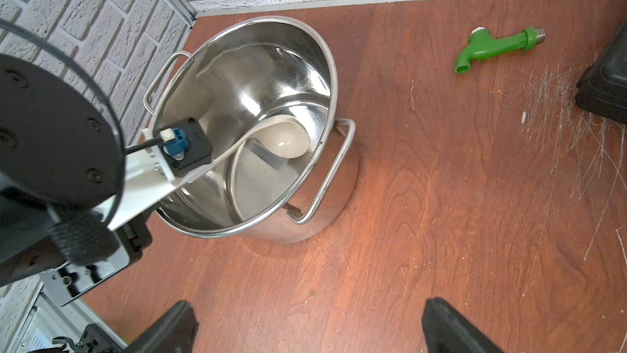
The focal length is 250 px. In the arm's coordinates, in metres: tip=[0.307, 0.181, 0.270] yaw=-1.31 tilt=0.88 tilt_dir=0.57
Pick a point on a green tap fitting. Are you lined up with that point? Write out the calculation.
Green tap fitting: pixel (485, 47)
Going straight down, the gripper lands at: (381, 287)
Gap right in the picture: about 0.177 m
Gap up in the picture: about 0.306 m
Picture right, in the arm's axes = (cos(yaw), sin(yaw)) = (cos(-1.31), sin(-1.31)) = (0.258, -0.966)
Picture up, in the arm's axes = (-sin(yaw), cos(yaw)) = (0.966, 0.258)
Move = gap right * picture right + gap up * picture up = 0.177 * (0.258, -0.966) + 0.306 * (0.966, 0.258) = (0.341, -0.092) m
New position = tip + move = (0.307, 0.181) + (0.341, -0.092) = (0.648, 0.089) m
Length of the move = sqrt(0.341^2 + (-0.092)^2) = 0.353 m
Lined up (within 0.02 m)? 0.353 >= 0.02, so no
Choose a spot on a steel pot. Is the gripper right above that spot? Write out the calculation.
Steel pot: pixel (263, 71)
Going straight down, the gripper lands at: (381, 287)
Gap right in the picture: about -0.151 m
Gap up in the picture: about 0.301 m
Picture right, in the arm's axes = (cos(yaw), sin(yaw)) = (cos(-1.31), sin(-1.31)) = (0.258, -0.966)
Picture up, in the arm's axes = (-sin(yaw), cos(yaw)) = (0.966, 0.258)
Move = gap right * picture right + gap up * picture up = -0.151 * (0.258, -0.966) + 0.301 * (0.966, 0.258) = (0.252, 0.224) m
New position = tip + move = (0.307, 0.181) + (0.252, 0.224) = (0.559, 0.405) m
Length of the move = sqrt(0.252^2 + 0.224^2) = 0.337 m
Lined up (within 0.02 m)? 0.337 >= 0.02, so no
